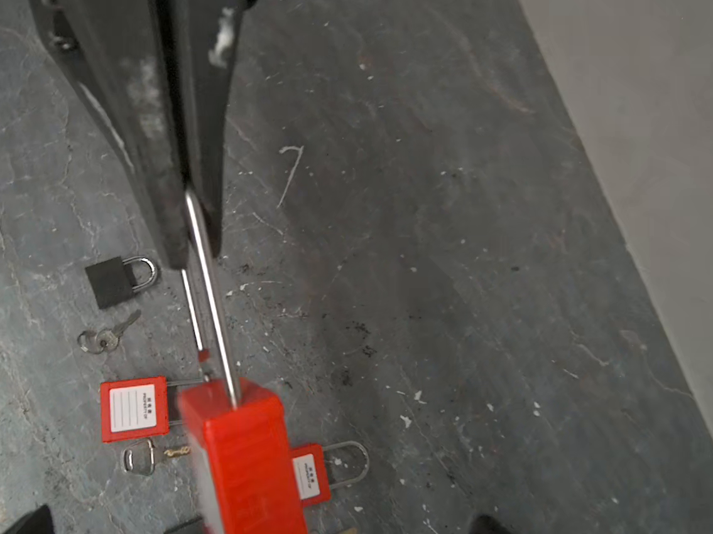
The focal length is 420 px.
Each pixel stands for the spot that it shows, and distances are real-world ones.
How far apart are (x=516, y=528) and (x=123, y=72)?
0.447 m

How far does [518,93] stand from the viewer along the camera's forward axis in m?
0.580

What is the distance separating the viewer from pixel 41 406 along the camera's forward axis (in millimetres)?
253

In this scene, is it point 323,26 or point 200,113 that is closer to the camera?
point 200,113

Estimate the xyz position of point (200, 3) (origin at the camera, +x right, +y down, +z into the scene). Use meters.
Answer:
(-0.035, -0.054, 0.091)

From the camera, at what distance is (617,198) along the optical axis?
1.961 ft

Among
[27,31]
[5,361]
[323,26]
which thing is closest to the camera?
[5,361]

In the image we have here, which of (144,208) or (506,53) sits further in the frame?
(506,53)

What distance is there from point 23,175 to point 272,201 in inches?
8.05

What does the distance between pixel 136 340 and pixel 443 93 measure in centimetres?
41.8

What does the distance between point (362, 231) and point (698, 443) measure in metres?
0.423

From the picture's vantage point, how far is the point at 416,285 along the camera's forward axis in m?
0.429

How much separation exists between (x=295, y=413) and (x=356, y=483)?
0.073 meters

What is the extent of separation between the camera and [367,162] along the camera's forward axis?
0.447 meters

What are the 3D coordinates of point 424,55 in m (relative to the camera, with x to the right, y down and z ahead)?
(0.070, -0.226, 0.530)

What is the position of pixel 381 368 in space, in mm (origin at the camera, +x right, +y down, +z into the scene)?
(18, 85, 386)

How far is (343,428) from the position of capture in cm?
35.3

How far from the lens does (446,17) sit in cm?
56.7

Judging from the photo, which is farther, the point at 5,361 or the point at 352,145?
the point at 352,145

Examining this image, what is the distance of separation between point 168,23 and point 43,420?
279 mm

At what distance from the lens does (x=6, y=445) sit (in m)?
0.237

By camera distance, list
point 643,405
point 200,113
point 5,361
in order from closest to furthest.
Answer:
point 200,113
point 5,361
point 643,405

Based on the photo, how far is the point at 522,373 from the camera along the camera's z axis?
45.5 centimetres
